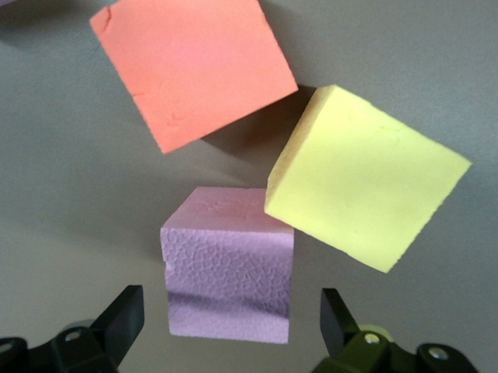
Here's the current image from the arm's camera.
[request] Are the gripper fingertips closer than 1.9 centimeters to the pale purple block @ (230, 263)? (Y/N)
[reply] N.
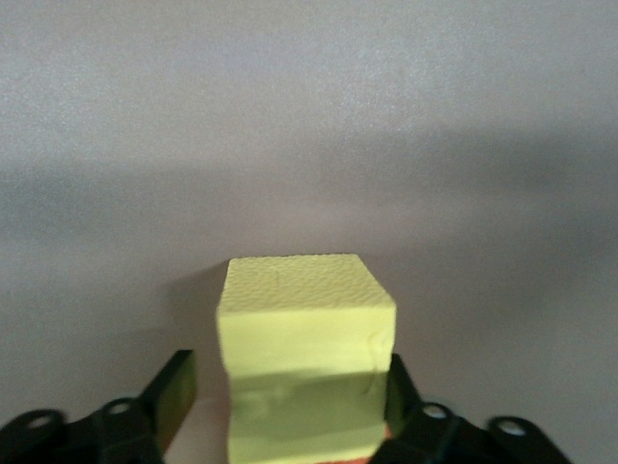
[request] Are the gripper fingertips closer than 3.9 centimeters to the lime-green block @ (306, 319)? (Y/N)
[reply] N.
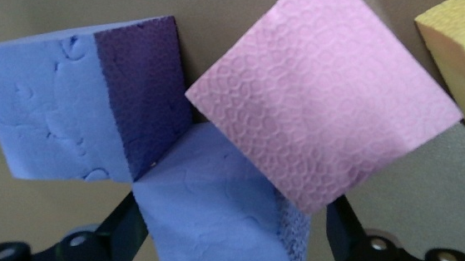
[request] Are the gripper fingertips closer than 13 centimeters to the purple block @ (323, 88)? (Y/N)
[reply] Y.
